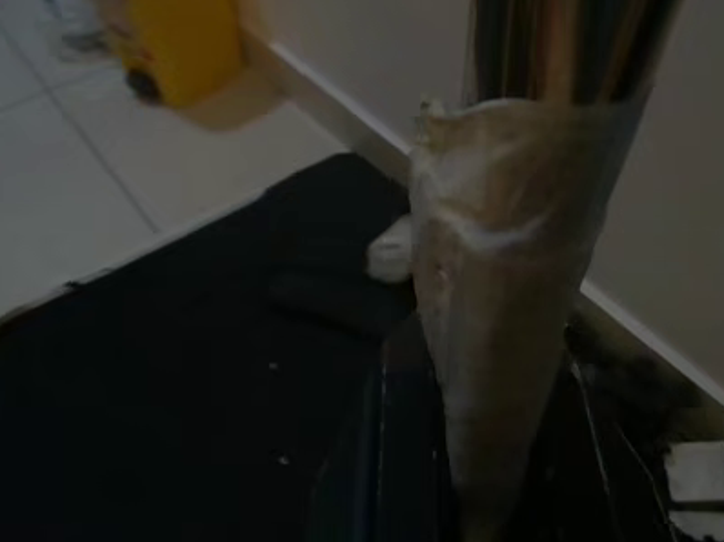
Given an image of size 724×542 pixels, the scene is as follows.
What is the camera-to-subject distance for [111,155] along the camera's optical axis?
1.177m

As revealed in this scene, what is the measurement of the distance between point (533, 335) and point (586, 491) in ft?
0.058

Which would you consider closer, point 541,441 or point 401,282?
point 541,441

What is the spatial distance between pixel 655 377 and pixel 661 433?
59 millimetres

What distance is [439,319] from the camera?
6.3 centimetres

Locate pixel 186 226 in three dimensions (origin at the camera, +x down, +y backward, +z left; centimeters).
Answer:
(-6.3, -104.3, 24.6)

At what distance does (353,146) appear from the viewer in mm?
1115

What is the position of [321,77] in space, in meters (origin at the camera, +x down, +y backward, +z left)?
(-0.297, -1.118, 0.062)

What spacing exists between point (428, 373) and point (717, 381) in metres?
0.729

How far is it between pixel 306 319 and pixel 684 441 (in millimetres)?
452

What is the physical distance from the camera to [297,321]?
0.905m

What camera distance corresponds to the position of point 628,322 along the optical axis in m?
0.767

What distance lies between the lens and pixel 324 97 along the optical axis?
44.09 inches

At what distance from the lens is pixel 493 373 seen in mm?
62

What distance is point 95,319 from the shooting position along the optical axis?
941 millimetres

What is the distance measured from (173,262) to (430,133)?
0.966 m

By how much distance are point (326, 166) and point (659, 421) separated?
24.00 inches

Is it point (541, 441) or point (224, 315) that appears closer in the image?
point (541, 441)

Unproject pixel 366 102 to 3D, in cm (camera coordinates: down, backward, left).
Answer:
(-23.9, -103.4, -0.7)

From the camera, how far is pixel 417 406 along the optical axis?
70mm
